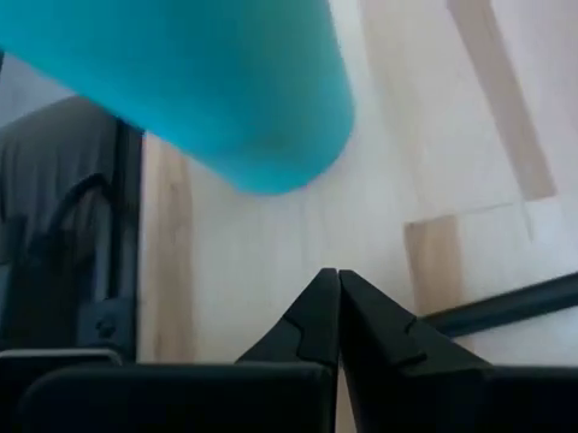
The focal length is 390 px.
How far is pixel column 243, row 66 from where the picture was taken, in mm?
75 mm.
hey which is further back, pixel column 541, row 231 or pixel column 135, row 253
Pixel column 135, row 253.
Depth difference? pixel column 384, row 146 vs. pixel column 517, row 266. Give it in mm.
24 mm.
